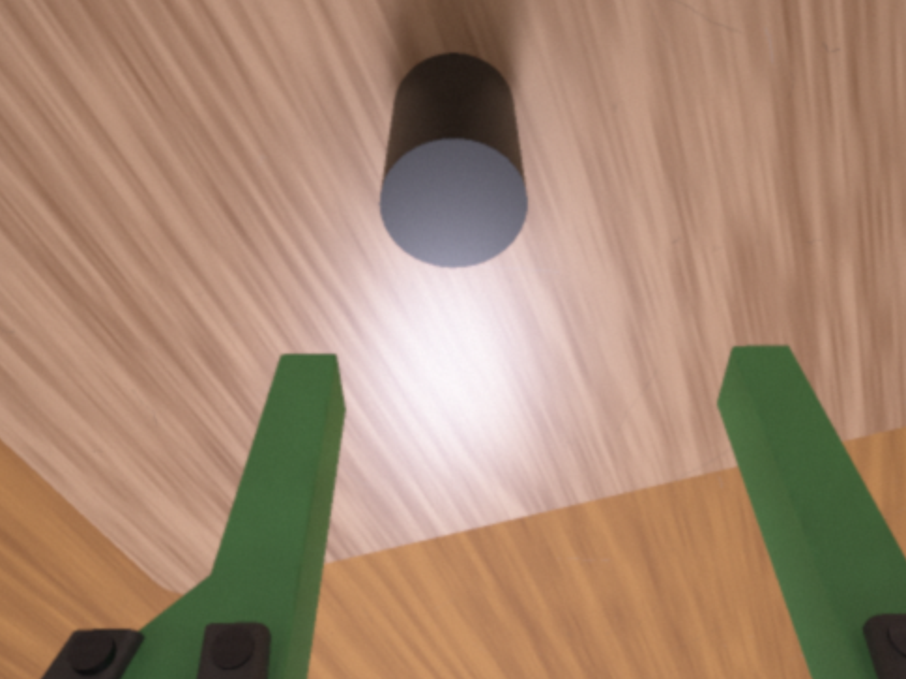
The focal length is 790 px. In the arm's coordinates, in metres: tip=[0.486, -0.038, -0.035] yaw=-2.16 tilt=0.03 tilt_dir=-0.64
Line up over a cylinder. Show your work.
Cylinder: at (453, 163)
Going straight down, the gripper lands at: (511, 193)
Error right in the image ≈ -0.013 m
Error up in the image ≈ 0.007 m
Image right, in the arm's axes = (cos(yaw), sin(yaw)) = (cos(-2.16), sin(-2.16)) = (-0.556, -0.831)
Image up, in the arm's axes = (-sin(yaw), cos(yaw)) = (0.831, -0.556)
Move = error right × image right + error up × image up = -0.013 × (-0.556, -0.831) + 0.007 × (0.831, -0.556) = (0.013, 0.007) m
Goal = tip + move = (0.486, -0.038) + (0.013, 0.007) = (0.499, -0.031) m
Length of the move = √(0.013² + 0.007²) = 0.015 m
Already lined up (within 0.02 m)? 0.015 < 0.02, so yes
